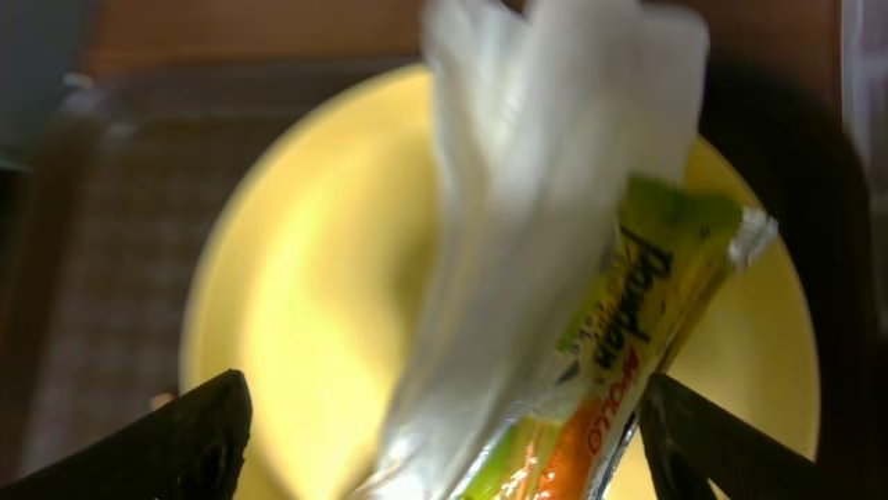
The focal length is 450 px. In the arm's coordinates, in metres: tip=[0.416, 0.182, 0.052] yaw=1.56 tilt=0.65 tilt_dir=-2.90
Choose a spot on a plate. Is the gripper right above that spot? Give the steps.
Plate: at (315, 259)
Where the gripper would land: (462, 393)
Error right in the picture ≈ -0.056 m
Error up in the picture ≈ 0.044 m
Picture right, in the arm's axes = (cos(yaw), sin(yaw)) = (cos(1.56), sin(1.56)) = (0.011, 1.000)
Picture up, in the arm's axes = (-sin(yaw), cos(yaw)) = (-1.000, 0.011)
Move = error right · picture right + error up · picture up = -0.056 · (0.011, 1.000) + 0.044 · (-1.000, 0.011) = (-0.045, -0.056) m
Goal = tip + move = (0.416, 0.182) + (-0.045, -0.056) = (0.371, 0.126) m
Length of the move = √((-0.045)² + (-0.056)²) = 0.072 m
Lined up (within 0.02 m)? 0.072 ≥ 0.02, so no
